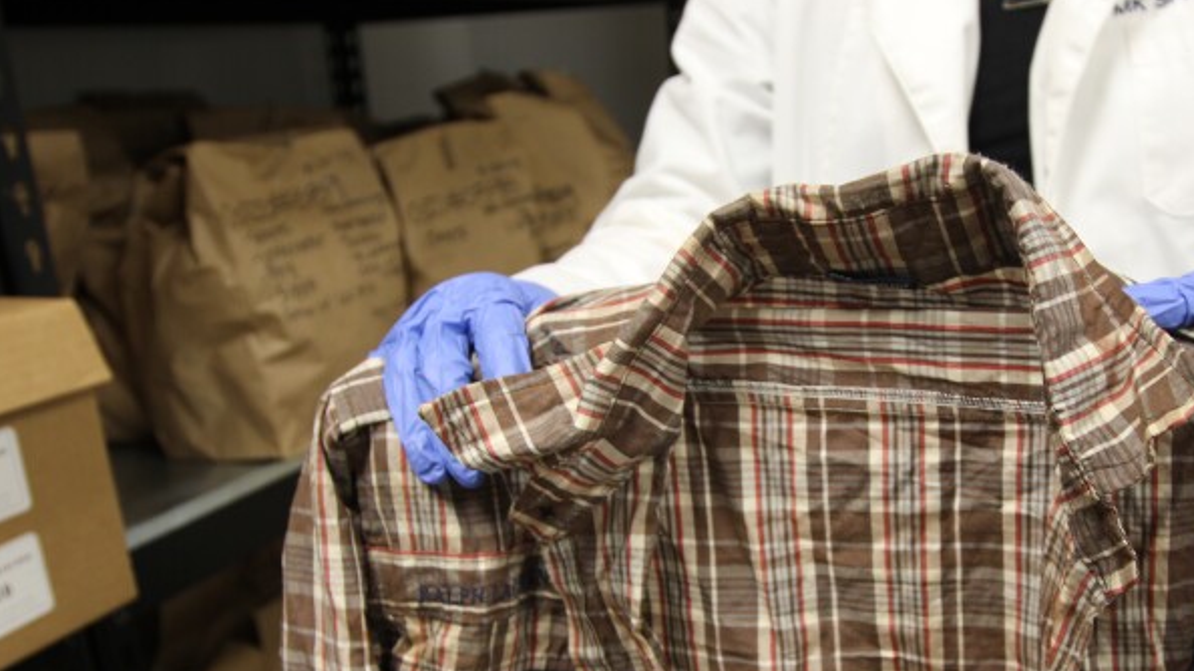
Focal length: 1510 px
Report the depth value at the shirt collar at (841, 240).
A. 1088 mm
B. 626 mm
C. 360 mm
B.
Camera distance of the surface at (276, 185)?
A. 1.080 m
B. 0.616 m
A.
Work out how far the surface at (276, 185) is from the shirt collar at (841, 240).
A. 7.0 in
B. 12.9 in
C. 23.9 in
C.
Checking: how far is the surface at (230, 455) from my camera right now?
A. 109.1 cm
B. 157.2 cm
A.
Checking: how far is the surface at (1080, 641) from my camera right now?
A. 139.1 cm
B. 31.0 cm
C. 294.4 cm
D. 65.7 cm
D.
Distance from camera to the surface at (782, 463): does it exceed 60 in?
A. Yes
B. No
B.
